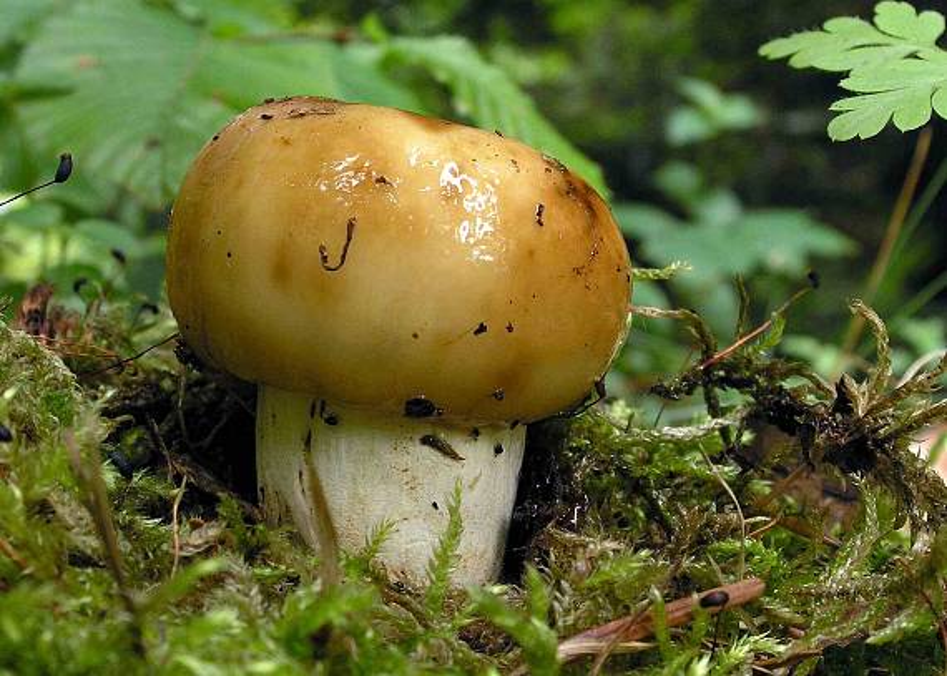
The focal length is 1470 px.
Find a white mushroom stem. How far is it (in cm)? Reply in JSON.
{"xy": [386, 479], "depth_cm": 23.5}
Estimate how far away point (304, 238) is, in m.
0.22
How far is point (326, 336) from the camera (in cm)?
21.7
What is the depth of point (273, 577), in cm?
21.9
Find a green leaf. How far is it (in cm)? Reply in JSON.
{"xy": [490, 97], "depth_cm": 34.6}
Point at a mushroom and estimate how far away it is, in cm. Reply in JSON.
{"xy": [394, 313], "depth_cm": 21.6}
